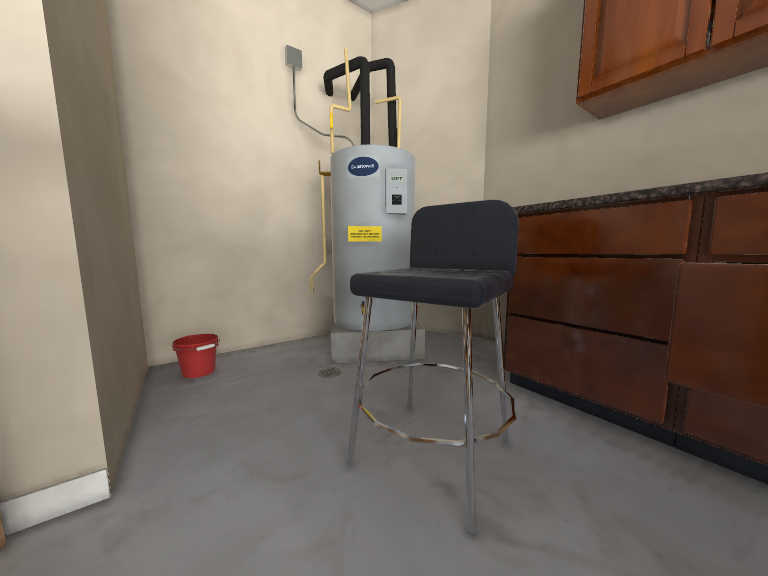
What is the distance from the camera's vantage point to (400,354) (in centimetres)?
180.6

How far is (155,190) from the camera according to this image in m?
1.661

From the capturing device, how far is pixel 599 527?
71.4 cm

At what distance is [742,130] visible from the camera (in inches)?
46.05

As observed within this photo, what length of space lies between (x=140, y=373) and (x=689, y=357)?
2.114m

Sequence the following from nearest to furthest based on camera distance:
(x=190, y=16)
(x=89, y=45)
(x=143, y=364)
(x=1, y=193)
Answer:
(x=1, y=193) → (x=89, y=45) → (x=143, y=364) → (x=190, y=16)

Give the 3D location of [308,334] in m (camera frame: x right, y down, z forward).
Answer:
(-0.618, 0.380, 2.307)

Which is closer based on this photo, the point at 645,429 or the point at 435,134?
the point at 645,429

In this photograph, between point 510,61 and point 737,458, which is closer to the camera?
point 737,458

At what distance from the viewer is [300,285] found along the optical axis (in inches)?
87.66

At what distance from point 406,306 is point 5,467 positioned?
161.9 centimetres

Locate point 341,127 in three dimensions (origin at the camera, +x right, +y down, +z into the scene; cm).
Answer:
(-34.5, -130.3, 229.1)

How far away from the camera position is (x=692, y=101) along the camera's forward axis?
1.275 metres

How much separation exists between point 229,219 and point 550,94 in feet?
7.219

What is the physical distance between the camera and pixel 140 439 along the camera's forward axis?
1.054 meters

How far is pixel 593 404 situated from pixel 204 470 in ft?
4.898

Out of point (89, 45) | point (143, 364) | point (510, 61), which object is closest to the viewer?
point (89, 45)

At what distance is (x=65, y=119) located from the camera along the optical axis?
73.0 cm

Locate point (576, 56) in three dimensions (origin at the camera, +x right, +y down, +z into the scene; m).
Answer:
(1.105, -1.329, 1.619)

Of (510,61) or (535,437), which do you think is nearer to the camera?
(535,437)

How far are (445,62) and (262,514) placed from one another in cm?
284.5

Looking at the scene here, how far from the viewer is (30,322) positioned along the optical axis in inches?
27.19

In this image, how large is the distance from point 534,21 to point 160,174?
2493mm
